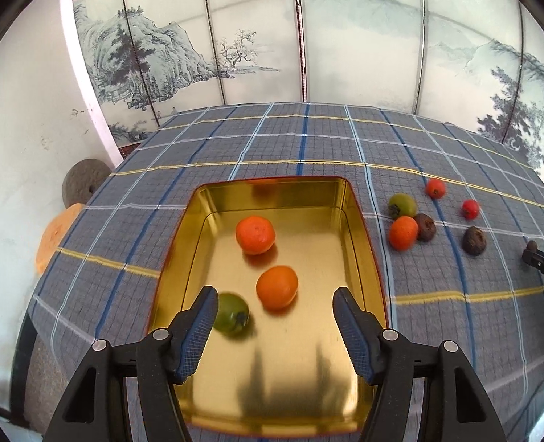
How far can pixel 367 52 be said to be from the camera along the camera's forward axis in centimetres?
62.9

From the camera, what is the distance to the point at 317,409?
0.127 meters

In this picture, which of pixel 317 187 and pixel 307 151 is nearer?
pixel 317 187

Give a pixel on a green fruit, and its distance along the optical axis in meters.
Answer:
(232, 314), 0.162 meters

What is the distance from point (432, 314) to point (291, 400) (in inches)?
6.04

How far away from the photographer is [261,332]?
179 millimetres

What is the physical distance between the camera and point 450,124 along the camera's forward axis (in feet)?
1.590

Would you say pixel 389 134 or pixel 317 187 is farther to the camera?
pixel 389 134

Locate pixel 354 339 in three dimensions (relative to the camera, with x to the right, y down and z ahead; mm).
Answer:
(33, 47, 76)

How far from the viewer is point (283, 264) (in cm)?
22.5

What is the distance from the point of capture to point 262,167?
1.142 feet

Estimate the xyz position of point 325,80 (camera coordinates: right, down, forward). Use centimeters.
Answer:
(21.6, -57.9, 76.8)

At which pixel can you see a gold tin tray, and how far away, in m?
(364, 247), 0.187 m

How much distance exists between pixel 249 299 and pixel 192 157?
0.313 m

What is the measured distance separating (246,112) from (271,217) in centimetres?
40.9

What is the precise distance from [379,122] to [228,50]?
84.8cm

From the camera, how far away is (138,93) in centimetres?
105.9

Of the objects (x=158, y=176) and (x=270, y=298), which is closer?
(x=270, y=298)

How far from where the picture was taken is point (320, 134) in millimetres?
418
